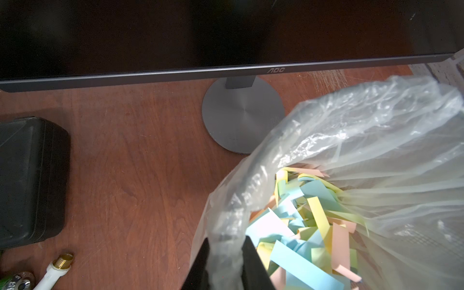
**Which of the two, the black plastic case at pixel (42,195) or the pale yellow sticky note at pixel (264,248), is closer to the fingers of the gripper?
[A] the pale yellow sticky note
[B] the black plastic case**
[A]

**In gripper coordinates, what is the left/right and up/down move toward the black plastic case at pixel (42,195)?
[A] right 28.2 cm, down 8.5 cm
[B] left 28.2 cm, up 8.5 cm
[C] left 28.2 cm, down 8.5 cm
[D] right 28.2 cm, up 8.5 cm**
[C]

